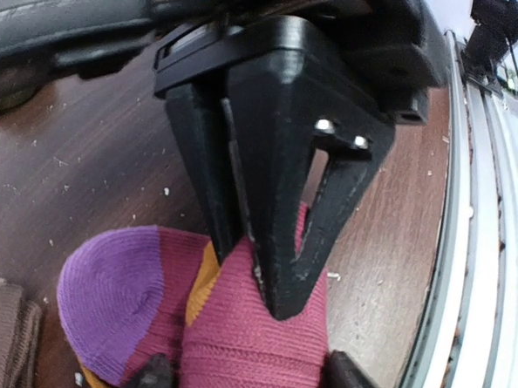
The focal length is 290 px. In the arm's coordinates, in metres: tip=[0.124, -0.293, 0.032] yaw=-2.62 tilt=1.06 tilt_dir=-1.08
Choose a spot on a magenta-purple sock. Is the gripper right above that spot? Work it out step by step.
Magenta-purple sock: pixel (248, 340)
Going straight down, the gripper lands at: (249, 367)
Error right in the picture ≈ -0.002 m
Error up in the picture ≈ 0.007 m
Picture right, in the arm's axes = (cos(yaw), sin(yaw)) = (cos(-2.62), sin(-2.62)) = (-0.867, -0.498)
Picture up, in the arm's axes = (-sin(yaw), cos(yaw)) = (0.498, -0.867)
Move = error right × picture right + error up × picture up = -0.002 × (-0.867, -0.498) + 0.007 × (0.498, -0.867) = (0.005, -0.005) m
Goal = tip + move = (0.124, -0.293) + (0.005, -0.005) = (0.129, -0.298) m
Distance to move = √(0.005² + (-0.005)²) = 0.007 m
Lined up (within 0.02 m)? 0.007 < 0.02, so yes
